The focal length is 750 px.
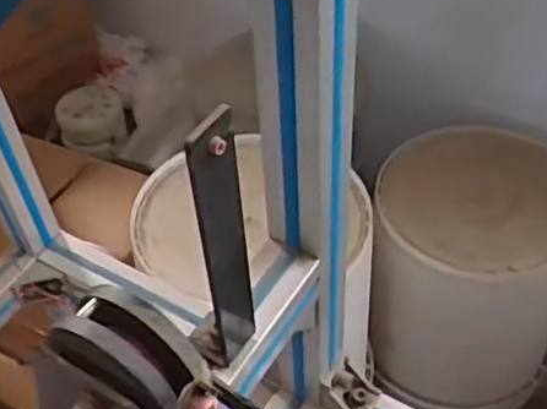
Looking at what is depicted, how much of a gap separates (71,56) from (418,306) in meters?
0.804

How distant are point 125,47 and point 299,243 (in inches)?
41.13

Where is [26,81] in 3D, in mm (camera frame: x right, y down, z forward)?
(-472, -236, 1406)

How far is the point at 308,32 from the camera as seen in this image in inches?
14.79

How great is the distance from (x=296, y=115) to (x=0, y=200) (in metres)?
0.440

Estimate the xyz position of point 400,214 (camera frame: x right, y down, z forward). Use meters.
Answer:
(0.175, 0.015, 1.049)

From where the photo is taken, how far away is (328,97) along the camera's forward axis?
0.406m

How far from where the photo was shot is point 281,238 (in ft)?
1.660

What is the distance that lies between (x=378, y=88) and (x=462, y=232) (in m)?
0.667

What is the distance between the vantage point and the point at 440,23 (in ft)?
4.964

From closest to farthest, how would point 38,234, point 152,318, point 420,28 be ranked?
point 152,318 → point 38,234 → point 420,28

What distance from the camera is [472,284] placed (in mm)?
993

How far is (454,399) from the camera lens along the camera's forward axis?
3.819ft

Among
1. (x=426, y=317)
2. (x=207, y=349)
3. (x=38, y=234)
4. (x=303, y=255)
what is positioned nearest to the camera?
(x=207, y=349)

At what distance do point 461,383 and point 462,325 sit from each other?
0.136 m

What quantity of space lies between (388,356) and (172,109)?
53.9 cm

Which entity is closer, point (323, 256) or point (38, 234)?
point (323, 256)

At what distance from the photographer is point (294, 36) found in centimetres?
37.8

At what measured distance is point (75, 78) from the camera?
142.1cm

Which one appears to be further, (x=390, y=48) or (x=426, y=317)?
(x=390, y=48)

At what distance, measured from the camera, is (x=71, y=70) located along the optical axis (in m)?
1.416

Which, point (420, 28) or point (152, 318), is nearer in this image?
point (152, 318)

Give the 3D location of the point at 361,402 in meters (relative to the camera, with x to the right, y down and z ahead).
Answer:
(0.074, 0.168, 0.634)
